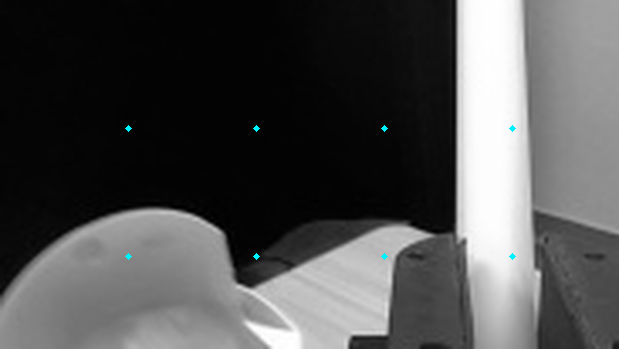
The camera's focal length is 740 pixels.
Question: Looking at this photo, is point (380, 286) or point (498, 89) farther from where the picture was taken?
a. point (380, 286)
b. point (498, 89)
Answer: a

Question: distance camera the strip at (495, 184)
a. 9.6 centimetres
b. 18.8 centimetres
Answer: a

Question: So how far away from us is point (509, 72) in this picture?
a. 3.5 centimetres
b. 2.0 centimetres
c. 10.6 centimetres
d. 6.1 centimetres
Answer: c

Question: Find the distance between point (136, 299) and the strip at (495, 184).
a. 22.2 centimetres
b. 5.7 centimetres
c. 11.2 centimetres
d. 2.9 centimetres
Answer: a

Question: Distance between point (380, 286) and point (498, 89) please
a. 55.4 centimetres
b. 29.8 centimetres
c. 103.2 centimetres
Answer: a

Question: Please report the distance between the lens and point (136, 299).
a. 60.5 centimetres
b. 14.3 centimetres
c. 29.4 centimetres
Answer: c

